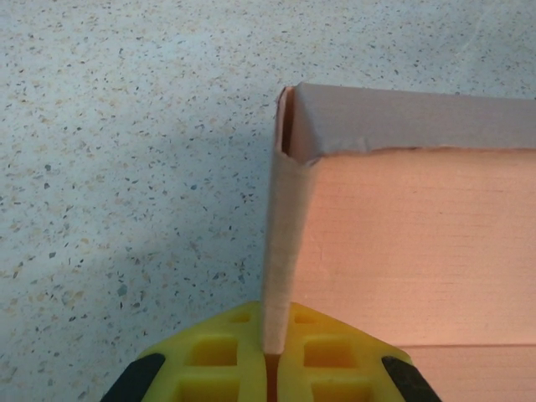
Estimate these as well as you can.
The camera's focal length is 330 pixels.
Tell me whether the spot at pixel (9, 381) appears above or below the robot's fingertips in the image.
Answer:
In the image, the spot at pixel (9, 381) is below the robot's fingertips.
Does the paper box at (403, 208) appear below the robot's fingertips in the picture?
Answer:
No.
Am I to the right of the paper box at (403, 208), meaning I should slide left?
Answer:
No
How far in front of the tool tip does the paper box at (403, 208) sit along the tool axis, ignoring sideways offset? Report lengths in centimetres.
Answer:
1.6 centimetres in the pointing direction.
